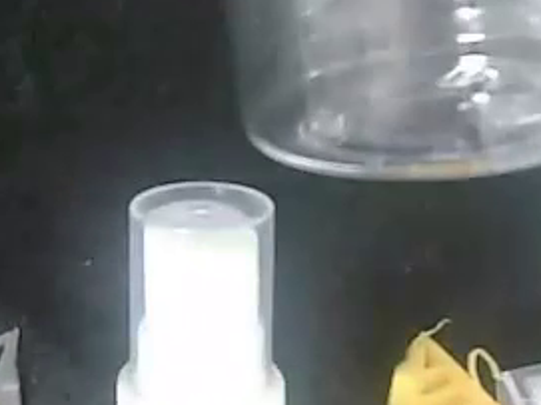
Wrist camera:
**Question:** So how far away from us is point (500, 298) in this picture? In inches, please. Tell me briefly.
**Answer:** About 5.1in.

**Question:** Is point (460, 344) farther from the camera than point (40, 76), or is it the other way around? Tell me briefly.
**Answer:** Point (460, 344), I'd say.

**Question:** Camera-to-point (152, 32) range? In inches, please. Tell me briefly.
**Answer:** 4.4in.

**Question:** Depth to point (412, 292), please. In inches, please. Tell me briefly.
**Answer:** Close to 5.0in.

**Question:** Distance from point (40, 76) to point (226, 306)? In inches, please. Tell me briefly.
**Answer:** Just about 1.4in.

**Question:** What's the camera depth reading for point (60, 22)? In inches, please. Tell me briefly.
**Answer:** Looks like 4.3in.

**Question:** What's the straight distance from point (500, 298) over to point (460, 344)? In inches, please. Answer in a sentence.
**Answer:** I get 0.3in.

